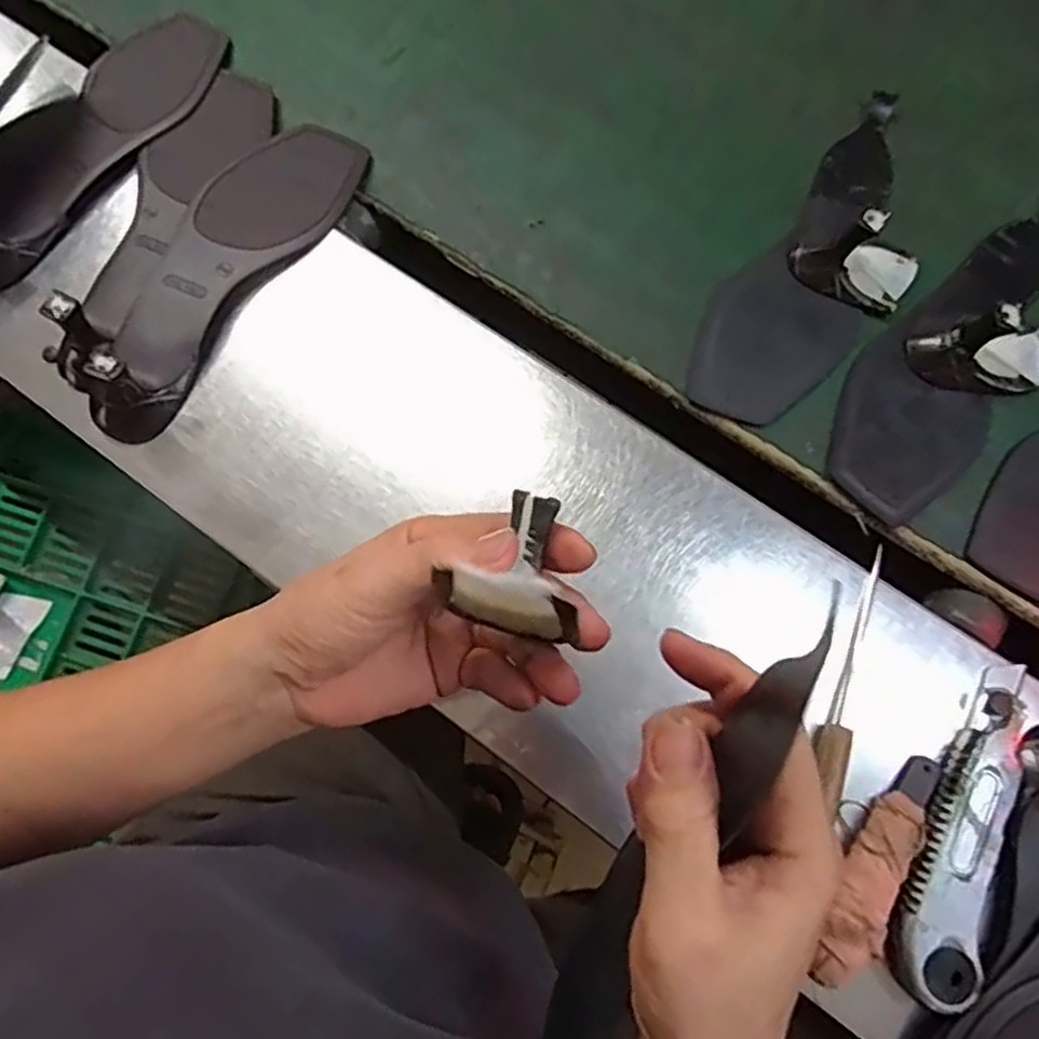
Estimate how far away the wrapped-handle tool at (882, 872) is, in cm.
34.4
